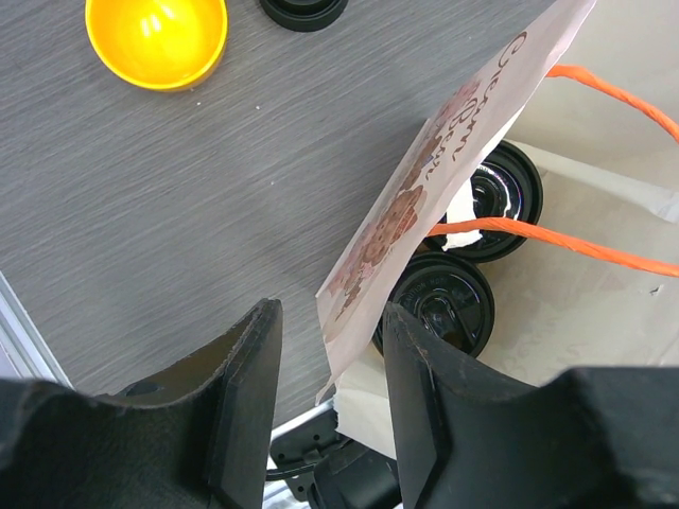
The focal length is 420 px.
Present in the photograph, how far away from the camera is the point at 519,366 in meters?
0.266

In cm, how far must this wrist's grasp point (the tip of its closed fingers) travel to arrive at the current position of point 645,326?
16.2

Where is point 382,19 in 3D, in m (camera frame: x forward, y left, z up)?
(0.400, -0.041, 0.230)

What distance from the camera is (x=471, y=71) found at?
407 millimetres

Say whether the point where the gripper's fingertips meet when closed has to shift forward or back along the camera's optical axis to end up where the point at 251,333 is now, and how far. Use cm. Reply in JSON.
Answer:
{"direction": "back", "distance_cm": 4.2}

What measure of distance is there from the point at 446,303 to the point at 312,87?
250mm

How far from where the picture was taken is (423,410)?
8.0cm

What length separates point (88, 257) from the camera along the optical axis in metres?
0.398

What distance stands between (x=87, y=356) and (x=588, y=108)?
0.467 m

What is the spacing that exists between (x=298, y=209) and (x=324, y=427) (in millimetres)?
222

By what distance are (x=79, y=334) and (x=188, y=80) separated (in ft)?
0.866

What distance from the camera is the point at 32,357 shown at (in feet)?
1.329

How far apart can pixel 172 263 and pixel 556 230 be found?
0.337 m

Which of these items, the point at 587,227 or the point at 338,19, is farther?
the point at 338,19

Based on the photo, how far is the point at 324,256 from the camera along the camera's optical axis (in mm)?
412

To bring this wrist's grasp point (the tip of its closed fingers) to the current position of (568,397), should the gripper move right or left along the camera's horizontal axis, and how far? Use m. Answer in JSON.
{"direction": "right", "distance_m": 0.024}

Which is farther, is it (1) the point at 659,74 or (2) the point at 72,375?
(2) the point at 72,375

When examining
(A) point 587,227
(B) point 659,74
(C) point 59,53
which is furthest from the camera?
(C) point 59,53

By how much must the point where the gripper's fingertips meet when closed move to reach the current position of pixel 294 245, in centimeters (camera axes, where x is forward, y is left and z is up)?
(26.0, 4.2, 2.9)

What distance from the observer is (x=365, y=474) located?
0.950ft

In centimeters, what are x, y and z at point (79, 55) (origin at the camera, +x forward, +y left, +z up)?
(38.5, 24.4, 18.8)

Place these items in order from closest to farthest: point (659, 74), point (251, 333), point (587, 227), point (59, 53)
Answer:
point (251, 333) → point (659, 74) → point (587, 227) → point (59, 53)

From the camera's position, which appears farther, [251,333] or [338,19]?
[338,19]

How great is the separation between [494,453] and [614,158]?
27.9 cm

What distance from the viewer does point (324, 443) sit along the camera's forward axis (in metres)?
0.423

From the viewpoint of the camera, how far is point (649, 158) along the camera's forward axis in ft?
0.790

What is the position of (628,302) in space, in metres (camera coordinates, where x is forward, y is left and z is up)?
(0.218, -0.152, -0.024)
